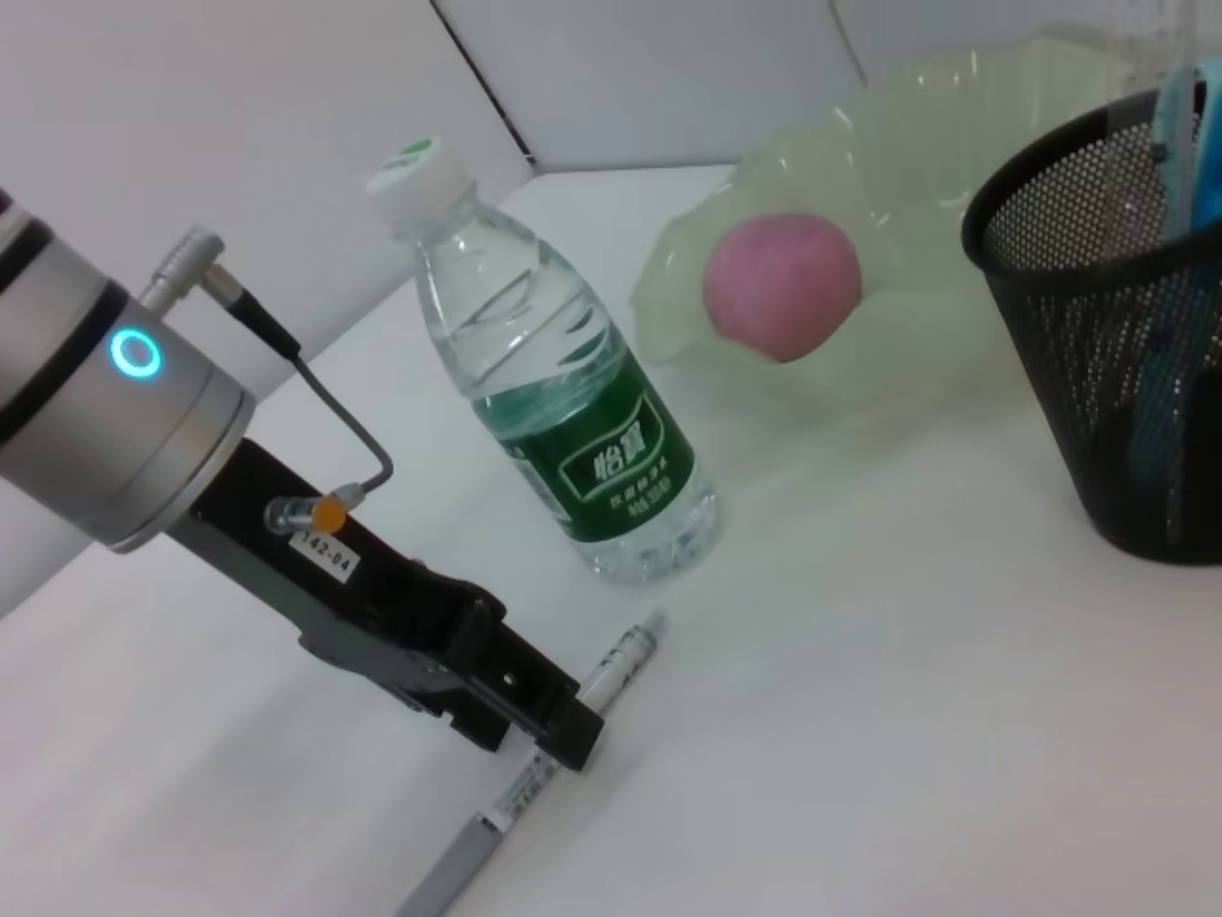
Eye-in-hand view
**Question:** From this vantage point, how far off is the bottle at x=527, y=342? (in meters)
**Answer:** 0.388 m

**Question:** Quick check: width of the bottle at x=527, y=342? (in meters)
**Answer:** 0.058 m

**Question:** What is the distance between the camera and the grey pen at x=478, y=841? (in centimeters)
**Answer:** 37.3 cm

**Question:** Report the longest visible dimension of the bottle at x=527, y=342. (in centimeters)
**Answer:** 17.9 cm

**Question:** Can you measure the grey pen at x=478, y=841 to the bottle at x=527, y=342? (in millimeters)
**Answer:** 163 mm

